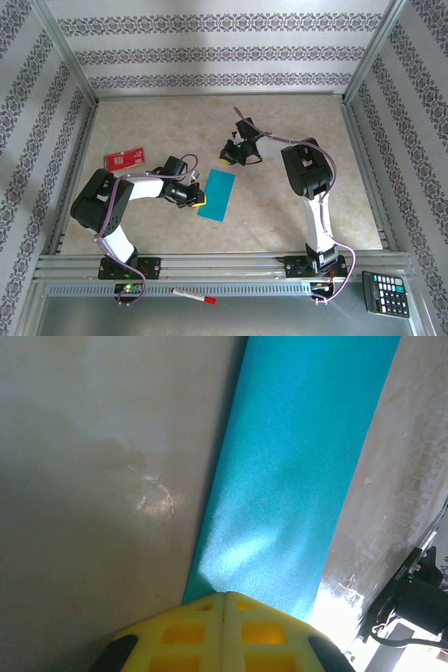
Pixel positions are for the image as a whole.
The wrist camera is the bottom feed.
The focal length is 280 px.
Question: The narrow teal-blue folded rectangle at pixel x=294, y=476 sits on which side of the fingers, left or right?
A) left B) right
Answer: B) right

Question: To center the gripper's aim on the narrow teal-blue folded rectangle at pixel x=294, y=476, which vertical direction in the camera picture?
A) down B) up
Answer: B) up

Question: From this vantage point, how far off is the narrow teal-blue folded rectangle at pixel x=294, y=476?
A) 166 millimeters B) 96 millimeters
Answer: B) 96 millimeters

